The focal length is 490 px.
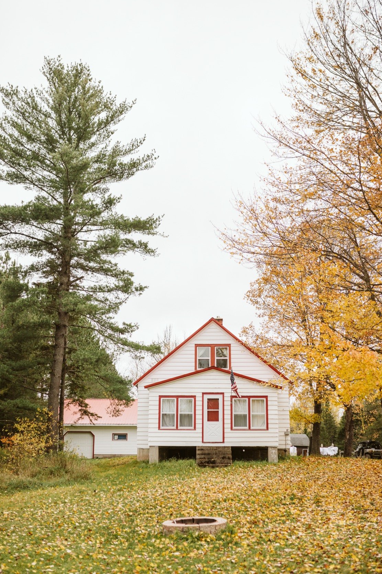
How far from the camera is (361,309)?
10.4m

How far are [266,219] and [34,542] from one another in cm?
828

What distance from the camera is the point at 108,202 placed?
2113 centimetres

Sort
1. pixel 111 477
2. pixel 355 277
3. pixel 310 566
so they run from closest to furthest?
pixel 310 566 → pixel 355 277 → pixel 111 477

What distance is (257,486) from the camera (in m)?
13.9

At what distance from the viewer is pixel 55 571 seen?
7.00 meters

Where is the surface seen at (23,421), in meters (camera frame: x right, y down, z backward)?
(-7.25, 5.80, -21.07)

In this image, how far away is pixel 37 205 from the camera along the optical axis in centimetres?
1956

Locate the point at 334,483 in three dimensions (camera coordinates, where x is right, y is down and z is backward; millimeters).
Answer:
(4213, 5758, -14187)

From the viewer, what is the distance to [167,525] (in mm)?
9099

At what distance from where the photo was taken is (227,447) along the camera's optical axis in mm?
21352

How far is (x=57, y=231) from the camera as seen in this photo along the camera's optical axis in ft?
69.5

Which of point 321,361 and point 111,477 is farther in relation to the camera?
point 111,477

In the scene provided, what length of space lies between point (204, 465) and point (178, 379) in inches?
166

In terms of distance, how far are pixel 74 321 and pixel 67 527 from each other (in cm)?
1598

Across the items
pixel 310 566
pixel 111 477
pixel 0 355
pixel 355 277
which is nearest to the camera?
pixel 310 566

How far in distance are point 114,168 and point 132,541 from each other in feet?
53.4

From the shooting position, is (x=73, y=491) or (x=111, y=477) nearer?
(x=73, y=491)

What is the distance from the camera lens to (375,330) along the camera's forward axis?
997 cm

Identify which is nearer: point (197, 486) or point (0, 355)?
point (197, 486)

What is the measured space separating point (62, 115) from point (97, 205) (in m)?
4.19

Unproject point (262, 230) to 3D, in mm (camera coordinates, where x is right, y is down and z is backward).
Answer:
(1726, -1353, -11657)

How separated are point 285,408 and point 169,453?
6027mm
